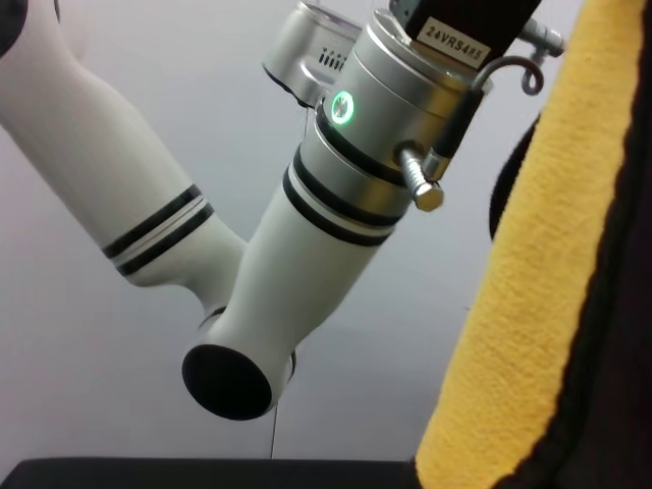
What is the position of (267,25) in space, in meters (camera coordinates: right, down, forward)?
(-0.068, -0.228, 0.642)

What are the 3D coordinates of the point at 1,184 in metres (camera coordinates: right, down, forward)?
(-0.305, -0.056, 0.573)

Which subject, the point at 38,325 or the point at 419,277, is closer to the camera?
the point at 38,325

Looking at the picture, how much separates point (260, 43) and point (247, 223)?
0.612 ft

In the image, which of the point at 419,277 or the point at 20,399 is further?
the point at 419,277

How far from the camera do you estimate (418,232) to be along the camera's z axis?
702 mm

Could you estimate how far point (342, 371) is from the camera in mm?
680

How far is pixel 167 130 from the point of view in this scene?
616 millimetres

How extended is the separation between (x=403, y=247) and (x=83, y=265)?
0.336 metres

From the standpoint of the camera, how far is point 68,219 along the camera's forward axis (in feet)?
1.939

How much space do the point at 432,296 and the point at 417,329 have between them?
0.041 m

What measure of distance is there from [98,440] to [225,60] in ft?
1.302

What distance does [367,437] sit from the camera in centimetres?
69.0

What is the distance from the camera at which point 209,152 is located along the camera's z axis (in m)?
0.628

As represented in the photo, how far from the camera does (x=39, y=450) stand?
0.586 meters

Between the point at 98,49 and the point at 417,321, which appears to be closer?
the point at 98,49

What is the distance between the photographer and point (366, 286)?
0.685 meters

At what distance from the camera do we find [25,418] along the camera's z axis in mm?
586

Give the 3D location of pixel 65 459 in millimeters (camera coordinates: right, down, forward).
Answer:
(-249, 200, 582)

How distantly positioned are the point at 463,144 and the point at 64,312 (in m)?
0.462

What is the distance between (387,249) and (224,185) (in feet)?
0.635
